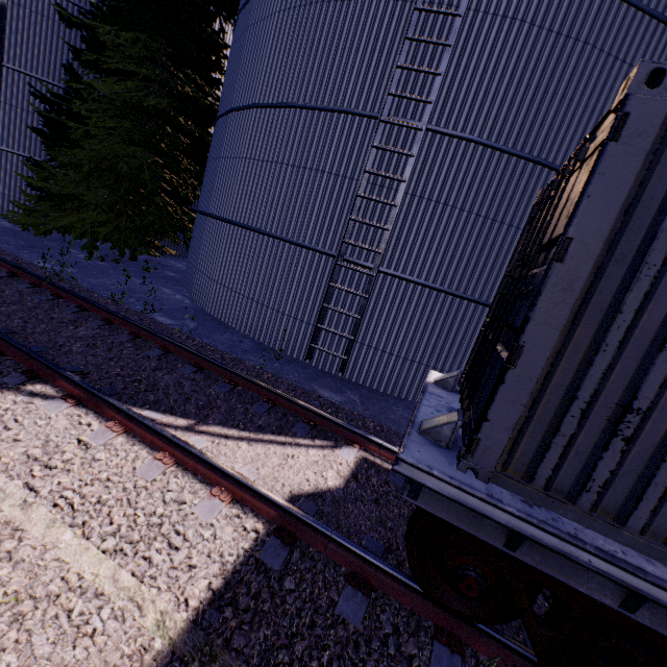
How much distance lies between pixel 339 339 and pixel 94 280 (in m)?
7.49

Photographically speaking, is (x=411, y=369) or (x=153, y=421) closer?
(x=153, y=421)

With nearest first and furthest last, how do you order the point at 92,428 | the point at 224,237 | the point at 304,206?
the point at 92,428 < the point at 304,206 < the point at 224,237

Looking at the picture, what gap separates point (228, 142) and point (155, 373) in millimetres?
7845

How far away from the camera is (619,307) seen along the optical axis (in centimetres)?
201

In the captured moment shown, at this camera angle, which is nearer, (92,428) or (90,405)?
(92,428)

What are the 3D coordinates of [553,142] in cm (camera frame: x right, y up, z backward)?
(458, 397, -693)

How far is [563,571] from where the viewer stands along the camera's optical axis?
2.20 meters

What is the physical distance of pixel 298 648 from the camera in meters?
2.41

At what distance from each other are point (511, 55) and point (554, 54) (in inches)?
33.3

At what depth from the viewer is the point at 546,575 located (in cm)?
229

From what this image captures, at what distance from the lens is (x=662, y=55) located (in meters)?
6.73

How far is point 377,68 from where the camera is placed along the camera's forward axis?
721 cm

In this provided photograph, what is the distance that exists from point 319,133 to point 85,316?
6479mm

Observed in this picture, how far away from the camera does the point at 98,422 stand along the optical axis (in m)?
3.86

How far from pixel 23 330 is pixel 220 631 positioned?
5596 mm

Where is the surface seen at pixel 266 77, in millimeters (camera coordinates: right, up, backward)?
(-1761, 6701, -8734)

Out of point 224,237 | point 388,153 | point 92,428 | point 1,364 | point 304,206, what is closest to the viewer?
point 92,428

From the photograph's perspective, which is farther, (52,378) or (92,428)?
(52,378)

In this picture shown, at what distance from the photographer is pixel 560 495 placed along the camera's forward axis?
2.25 metres

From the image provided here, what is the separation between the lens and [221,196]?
10102 mm

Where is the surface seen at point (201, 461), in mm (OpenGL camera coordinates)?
(-1418, -1373, -3588)

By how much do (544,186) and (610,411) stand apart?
6.81 metres
